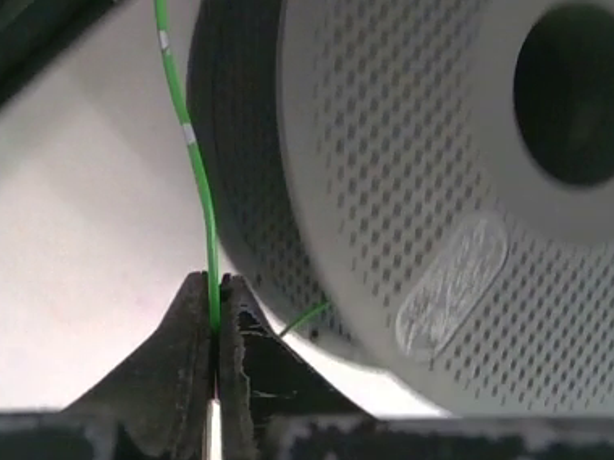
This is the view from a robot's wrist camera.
less depth (the spot at pixel x=485, y=76 vs the spot at pixel x=238, y=57) ... The spot at pixel x=485, y=76.
direct distance the spot at pixel x=175, y=263–the spot at pixel x=370, y=246 ... 7.4 centimetres.
the spot at pixel x=485, y=76–the spot at pixel x=238, y=57 distance ... 7.8 centimetres.
